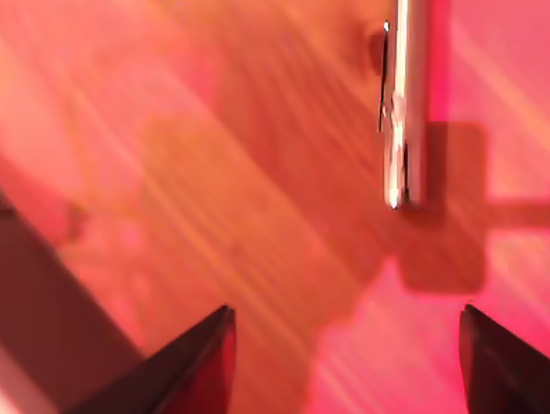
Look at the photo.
Give me the depth of pixel x=124, y=349. No need to be exact.
approx. 11 inches
Give the depth of pixel x=387, y=323 relative to the camera. No need to be exact.
approx. 10 inches
Tell me the distance from the camera to pixel x=452, y=266. No need to be exact.
approx. 10 inches
Camera-to-pixel x=48, y=185 range? No need to be exact.
approx. 11 inches
